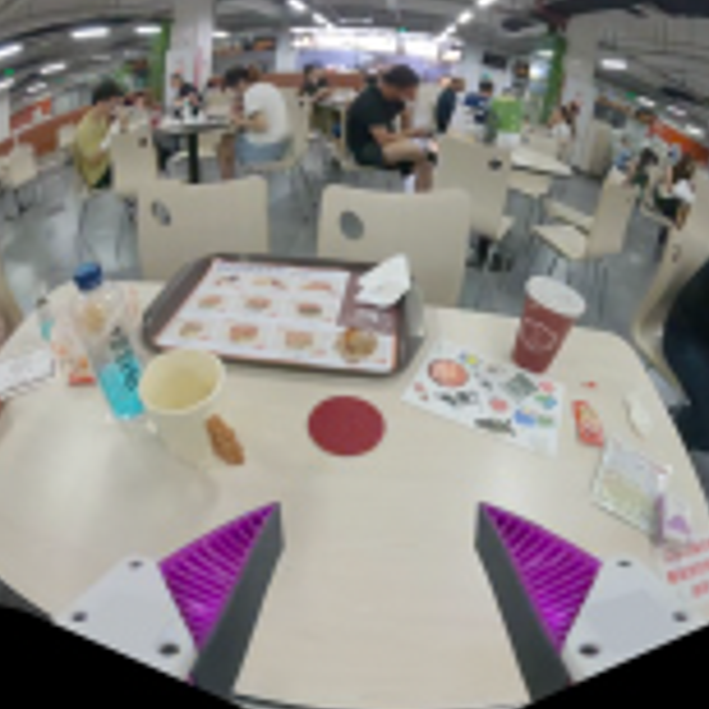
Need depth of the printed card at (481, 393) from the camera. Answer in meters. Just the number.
0.523
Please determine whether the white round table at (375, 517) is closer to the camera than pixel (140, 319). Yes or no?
yes
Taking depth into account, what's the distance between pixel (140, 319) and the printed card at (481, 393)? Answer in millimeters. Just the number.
533
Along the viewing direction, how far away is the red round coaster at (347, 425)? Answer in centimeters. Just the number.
47.1
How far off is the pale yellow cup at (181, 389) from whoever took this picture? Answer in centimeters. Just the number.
41.8
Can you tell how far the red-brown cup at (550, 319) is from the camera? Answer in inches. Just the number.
19.4
